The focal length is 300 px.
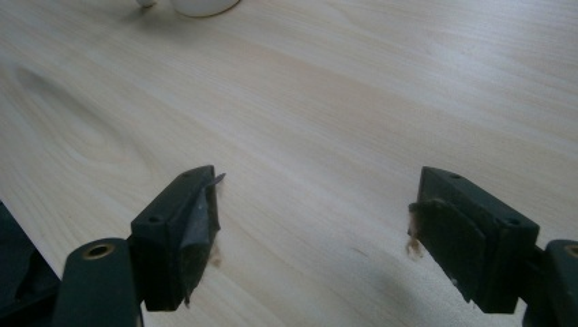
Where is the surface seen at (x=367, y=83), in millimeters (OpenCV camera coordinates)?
(50, -50, 188)

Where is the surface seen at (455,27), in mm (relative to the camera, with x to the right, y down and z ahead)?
(116, -94, 204)

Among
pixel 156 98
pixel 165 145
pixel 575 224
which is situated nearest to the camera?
pixel 575 224

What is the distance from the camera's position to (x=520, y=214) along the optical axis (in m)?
0.07

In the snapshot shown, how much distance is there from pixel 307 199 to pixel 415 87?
0.10m

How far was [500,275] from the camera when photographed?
6.6 centimetres

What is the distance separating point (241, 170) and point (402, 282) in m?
0.10

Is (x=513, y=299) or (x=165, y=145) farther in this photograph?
(x=165, y=145)

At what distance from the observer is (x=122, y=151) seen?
187mm

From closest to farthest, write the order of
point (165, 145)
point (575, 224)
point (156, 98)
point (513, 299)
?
point (513, 299) < point (575, 224) < point (165, 145) < point (156, 98)

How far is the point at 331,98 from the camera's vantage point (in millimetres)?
186

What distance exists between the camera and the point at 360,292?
0.12 metres

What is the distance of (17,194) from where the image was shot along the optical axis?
0.18m

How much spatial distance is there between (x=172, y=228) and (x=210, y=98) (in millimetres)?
151

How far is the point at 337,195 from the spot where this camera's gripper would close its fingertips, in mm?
42

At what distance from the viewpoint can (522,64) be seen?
17.7 centimetres

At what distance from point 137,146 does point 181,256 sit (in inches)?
5.55

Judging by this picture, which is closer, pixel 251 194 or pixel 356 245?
pixel 356 245

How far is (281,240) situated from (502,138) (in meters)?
0.12

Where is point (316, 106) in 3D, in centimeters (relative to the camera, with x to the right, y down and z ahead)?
(1.8, -3.5, 18.4)

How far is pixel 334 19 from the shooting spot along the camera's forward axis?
0.753 ft

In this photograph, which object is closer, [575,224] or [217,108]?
[575,224]

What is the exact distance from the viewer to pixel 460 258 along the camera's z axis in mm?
76

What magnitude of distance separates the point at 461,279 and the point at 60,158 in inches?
9.00

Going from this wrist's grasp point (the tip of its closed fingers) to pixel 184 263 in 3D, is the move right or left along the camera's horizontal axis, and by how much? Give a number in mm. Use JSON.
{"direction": "left", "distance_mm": 34}

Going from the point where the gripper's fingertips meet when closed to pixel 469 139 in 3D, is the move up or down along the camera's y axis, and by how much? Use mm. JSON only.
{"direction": "up", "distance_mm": 19}

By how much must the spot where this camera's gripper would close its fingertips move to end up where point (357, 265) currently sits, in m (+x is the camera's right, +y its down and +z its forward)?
(0.022, 0.038, 0.018)
